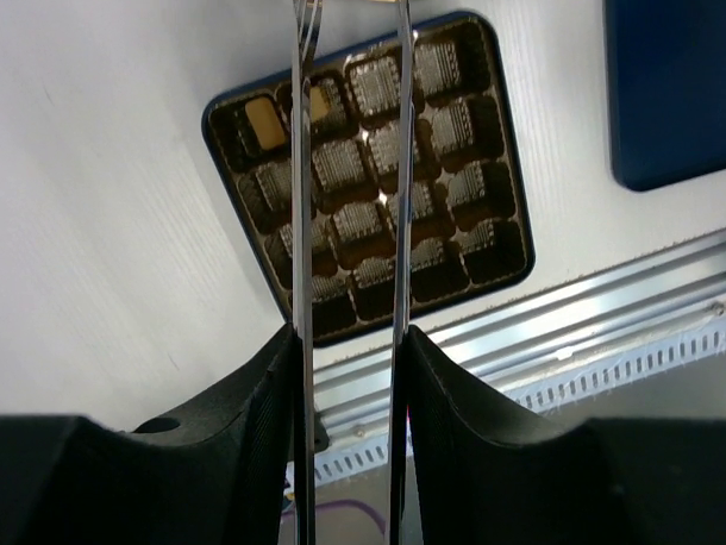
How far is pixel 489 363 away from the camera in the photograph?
432mm

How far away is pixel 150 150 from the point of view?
329 mm

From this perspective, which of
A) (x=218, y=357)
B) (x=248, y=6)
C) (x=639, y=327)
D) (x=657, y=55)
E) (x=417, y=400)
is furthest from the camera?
(x=639, y=327)

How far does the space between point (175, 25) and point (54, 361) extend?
0.288 meters

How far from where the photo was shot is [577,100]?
0.345 meters

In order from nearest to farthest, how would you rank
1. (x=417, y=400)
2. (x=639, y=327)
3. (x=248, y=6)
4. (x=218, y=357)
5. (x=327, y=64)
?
1. (x=417, y=400)
2. (x=327, y=64)
3. (x=248, y=6)
4. (x=218, y=357)
5. (x=639, y=327)

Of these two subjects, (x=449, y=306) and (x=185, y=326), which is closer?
(x=449, y=306)

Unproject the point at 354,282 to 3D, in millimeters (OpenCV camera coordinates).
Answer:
(-7, 8, 368)

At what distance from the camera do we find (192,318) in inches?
15.18

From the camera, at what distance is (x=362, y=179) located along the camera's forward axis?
1.128 ft

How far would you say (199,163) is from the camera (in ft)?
1.104

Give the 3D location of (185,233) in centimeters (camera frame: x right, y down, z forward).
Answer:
(-13.6, -2.9, 35.6)

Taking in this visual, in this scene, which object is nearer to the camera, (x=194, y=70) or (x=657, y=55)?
(x=194, y=70)

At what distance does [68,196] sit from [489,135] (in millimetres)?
303

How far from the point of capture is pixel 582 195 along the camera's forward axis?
0.375m

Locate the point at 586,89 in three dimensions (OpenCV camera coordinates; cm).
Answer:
(16.4, -13.4, 34.2)

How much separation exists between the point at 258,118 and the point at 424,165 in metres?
0.115

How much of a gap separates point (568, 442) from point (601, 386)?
18.85 inches

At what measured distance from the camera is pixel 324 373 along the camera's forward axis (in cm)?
41.9

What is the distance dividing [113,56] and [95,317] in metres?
0.200

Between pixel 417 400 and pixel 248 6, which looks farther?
pixel 248 6

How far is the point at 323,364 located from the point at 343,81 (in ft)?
0.775

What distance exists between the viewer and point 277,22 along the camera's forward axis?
30.5 centimetres
